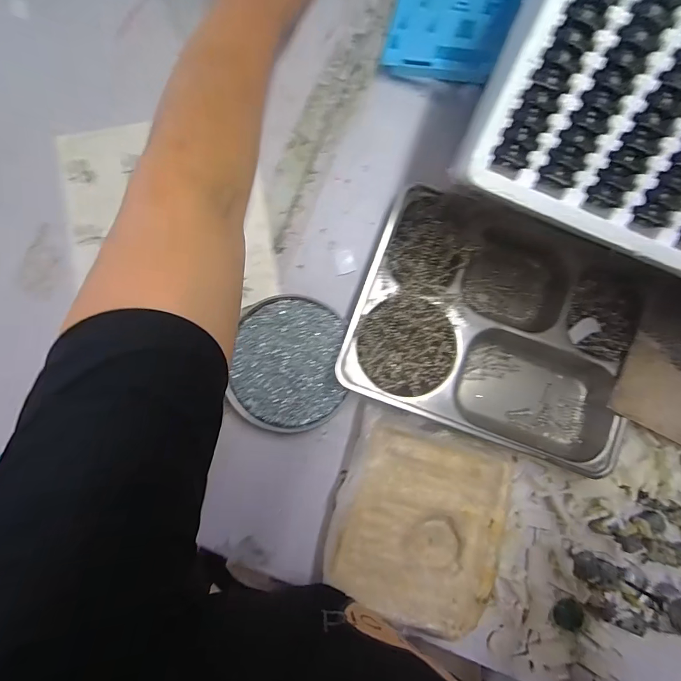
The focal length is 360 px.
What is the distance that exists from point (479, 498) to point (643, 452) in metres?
0.174

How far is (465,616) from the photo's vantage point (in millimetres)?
342

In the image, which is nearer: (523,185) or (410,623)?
(523,185)

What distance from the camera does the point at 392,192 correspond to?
0.402 meters

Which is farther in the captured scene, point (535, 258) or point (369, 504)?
point (535, 258)

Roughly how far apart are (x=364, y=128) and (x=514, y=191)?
0.770ft

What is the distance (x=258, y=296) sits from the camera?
0.376 metres

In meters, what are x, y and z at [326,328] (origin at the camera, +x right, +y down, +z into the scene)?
(-0.014, -0.013, 0.374)

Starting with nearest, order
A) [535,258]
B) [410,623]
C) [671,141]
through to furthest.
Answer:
[671,141] → [410,623] → [535,258]

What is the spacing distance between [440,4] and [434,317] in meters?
0.353

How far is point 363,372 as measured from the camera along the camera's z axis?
346 millimetres

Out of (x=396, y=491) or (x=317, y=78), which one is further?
(x=317, y=78)

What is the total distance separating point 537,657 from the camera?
364 millimetres

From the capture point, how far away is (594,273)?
0.366 m

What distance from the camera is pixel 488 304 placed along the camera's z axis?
1.278ft

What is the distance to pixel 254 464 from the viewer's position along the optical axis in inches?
14.89

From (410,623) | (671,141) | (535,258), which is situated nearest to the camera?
(671,141)

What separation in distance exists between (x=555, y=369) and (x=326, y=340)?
0.835ft

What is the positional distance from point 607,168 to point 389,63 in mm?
289

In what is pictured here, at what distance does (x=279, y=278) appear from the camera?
38.3 cm

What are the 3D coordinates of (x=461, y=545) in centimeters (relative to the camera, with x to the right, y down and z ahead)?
(12.0, 20.4, 35.6)

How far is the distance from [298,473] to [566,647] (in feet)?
1.049

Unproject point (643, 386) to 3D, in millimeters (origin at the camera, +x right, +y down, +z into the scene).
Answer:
(290, 44, 342)
